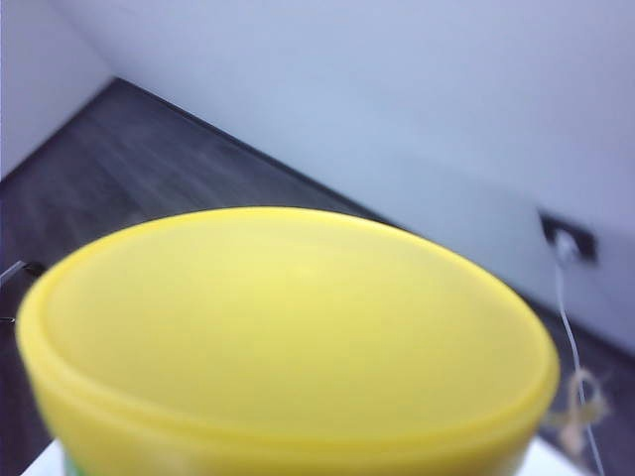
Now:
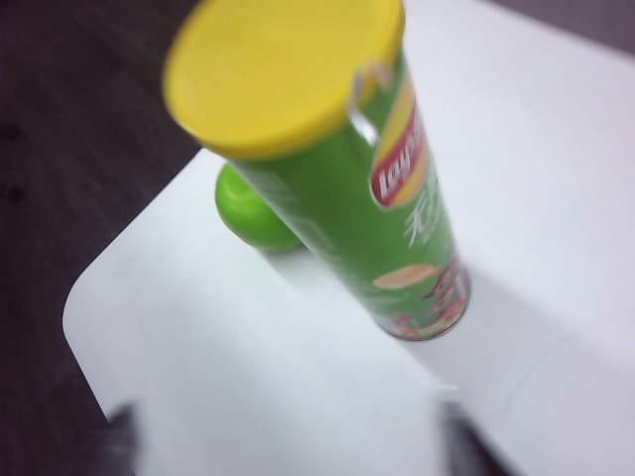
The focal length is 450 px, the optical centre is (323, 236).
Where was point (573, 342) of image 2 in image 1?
out of view
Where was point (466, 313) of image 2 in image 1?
out of view
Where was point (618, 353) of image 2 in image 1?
out of view
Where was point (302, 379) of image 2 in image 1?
out of view
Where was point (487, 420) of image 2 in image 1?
out of view
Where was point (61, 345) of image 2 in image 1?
out of view
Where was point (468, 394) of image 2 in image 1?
out of view
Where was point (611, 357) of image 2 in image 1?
out of view
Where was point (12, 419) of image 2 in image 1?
out of view
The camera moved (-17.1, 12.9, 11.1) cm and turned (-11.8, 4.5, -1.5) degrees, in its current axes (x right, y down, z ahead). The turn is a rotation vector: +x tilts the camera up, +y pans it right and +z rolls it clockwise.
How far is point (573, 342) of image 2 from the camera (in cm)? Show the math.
Match in image 1: out of view, so can't triangulate
Estimated depth ≈ 25.4 cm
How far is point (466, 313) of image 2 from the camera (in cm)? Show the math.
Match in image 1: out of view, so can't triangulate
Estimated depth ≈ 28.2 cm
